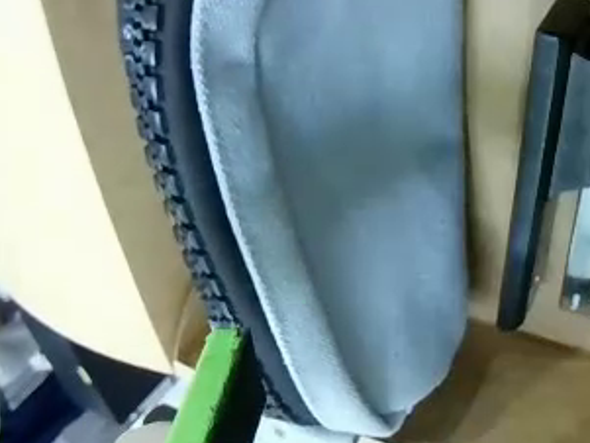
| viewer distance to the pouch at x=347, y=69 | 187 mm |
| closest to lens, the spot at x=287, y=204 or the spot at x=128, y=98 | the spot at x=287, y=204 |
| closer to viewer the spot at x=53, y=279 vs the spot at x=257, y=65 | the spot at x=257, y=65 |
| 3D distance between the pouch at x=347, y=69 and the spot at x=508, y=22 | 63 mm |
